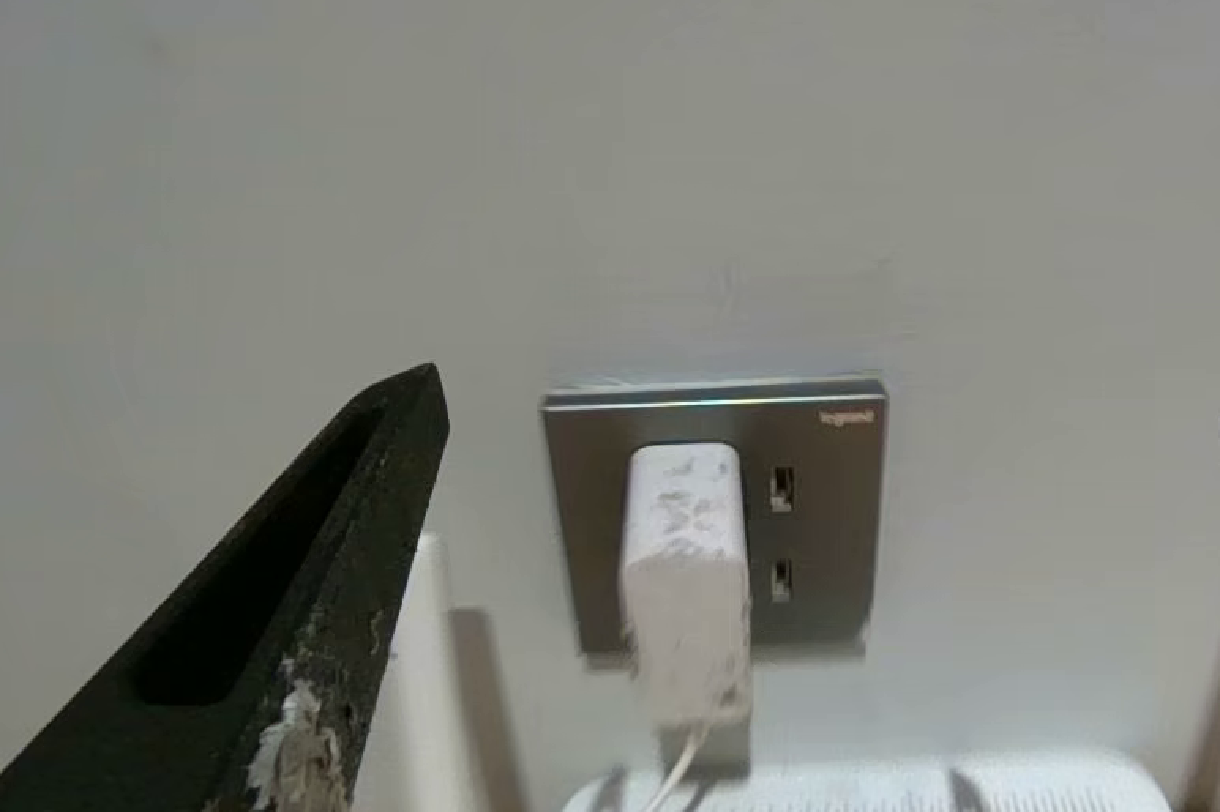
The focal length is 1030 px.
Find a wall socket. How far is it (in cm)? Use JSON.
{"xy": [804, 426], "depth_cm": 26.4}
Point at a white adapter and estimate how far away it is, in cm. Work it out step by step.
Position in the image: (684, 568)
Edges: (621, 589), (748, 582)
Apparent size = √((748 - 621)² + (589 - 582)²) = 127 px
Actual size ≈ 3.1 cm
Distance = focal length · actual size / apparent size = 1030 · 3.1 / 127 = 25.1 cm
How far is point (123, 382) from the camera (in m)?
0.26
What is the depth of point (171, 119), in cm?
22.4
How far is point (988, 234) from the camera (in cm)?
25.4
